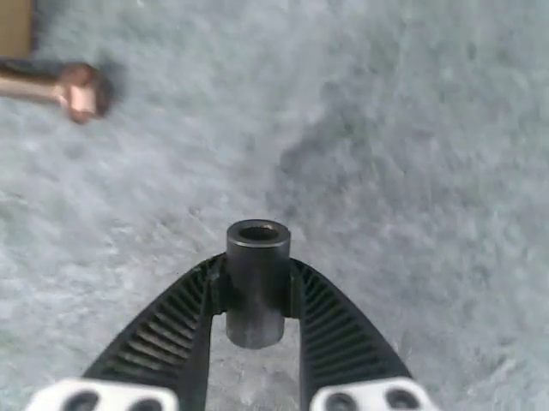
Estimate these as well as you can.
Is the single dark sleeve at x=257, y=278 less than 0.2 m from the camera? yep
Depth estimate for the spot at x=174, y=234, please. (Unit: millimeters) 154 mm
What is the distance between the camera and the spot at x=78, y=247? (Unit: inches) 6.1 in
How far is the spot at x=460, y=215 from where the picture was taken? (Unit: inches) 6.1 in
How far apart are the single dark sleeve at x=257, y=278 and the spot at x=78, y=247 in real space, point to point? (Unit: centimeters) 8.6 cm
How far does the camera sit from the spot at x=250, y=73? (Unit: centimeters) 14.1 cm
